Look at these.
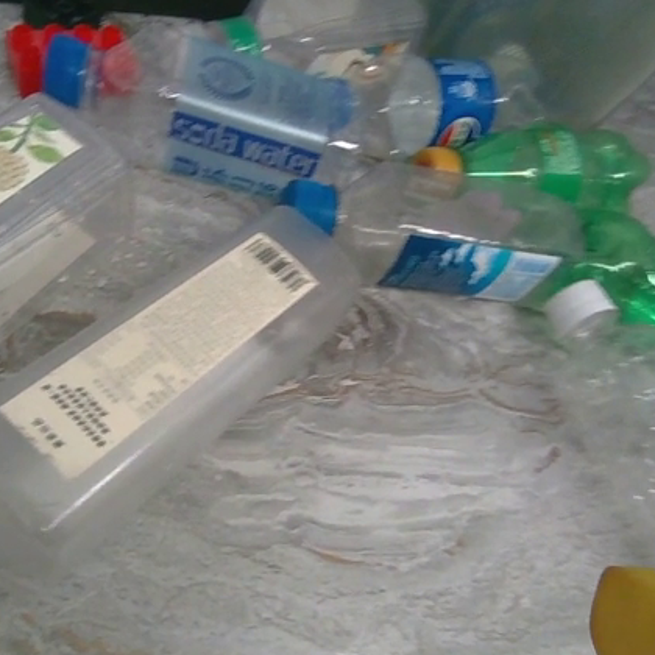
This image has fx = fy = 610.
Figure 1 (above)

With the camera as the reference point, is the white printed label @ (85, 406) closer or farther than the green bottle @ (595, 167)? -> Closer
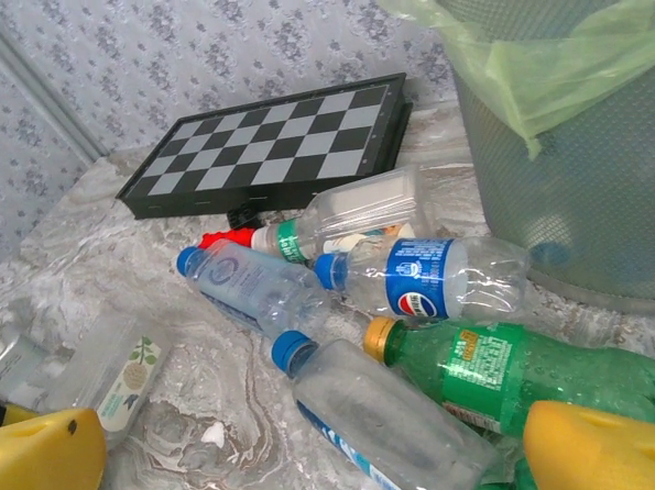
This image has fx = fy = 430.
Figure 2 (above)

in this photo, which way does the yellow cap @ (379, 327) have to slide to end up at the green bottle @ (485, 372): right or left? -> Right
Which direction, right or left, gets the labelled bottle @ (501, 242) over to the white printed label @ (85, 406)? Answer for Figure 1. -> Left
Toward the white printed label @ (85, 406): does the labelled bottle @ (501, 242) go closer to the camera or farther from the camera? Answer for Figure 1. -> Closer
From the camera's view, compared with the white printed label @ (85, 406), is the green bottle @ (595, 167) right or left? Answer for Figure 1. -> Right
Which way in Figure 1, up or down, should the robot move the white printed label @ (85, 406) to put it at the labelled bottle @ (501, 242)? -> Up
